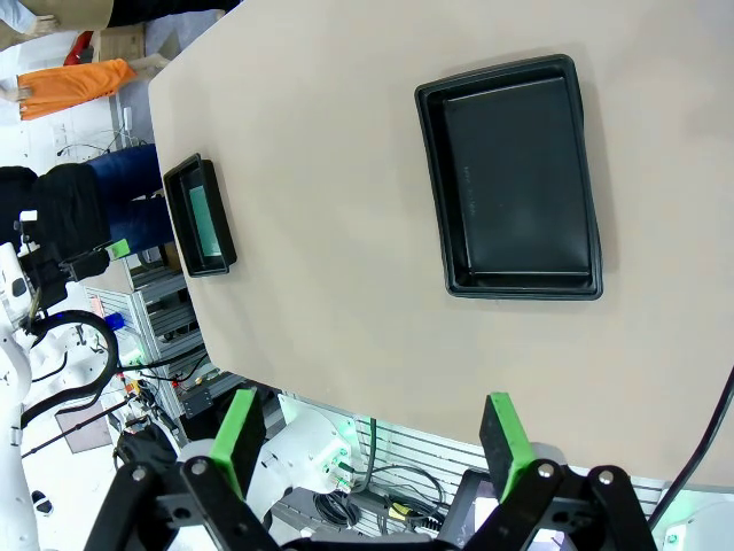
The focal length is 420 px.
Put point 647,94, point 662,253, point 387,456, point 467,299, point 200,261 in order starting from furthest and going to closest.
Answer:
1. point 387,456
2. point 200,261
3. point 467,299
4. point 662,253
5. point 647,94

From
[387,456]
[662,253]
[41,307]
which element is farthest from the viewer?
[387,456]

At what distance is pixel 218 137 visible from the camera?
562mm

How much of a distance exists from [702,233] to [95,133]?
350.5cm

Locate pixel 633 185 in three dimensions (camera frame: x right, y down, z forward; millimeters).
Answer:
(209, -79, 266)

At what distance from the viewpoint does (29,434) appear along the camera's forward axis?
6.165ft

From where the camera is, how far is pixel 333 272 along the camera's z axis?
19.68 inches

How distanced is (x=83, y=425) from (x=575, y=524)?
8.938ft

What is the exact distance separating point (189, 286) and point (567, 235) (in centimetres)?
68.6

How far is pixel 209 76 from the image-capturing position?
53.5 cm

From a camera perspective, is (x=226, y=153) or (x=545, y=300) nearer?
(x=545, y=300)

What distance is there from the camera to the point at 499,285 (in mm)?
348

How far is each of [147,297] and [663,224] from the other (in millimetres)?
1728

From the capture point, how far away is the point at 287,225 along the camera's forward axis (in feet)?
1.723

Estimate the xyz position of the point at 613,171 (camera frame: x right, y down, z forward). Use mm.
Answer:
(194, -90, 274)

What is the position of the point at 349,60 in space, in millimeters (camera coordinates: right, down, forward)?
(-18, -237, 386)

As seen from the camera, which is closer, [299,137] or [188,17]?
[299,137]

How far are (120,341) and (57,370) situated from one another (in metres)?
0.734

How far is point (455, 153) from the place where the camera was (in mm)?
351

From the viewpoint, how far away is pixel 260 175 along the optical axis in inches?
20.74

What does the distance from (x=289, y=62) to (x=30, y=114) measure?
218.1cm

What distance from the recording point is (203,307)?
0.757 m

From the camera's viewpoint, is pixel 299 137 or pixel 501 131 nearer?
pixel 501 131
